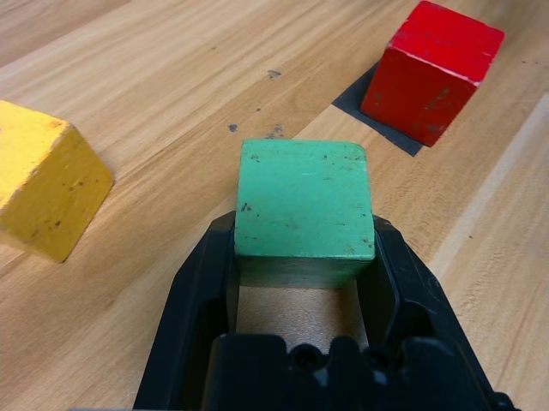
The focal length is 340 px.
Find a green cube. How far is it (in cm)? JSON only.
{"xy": [304, 210], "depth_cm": 9.4}
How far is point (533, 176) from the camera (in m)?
0.153
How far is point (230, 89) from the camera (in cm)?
16.8
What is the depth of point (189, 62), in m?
0.176
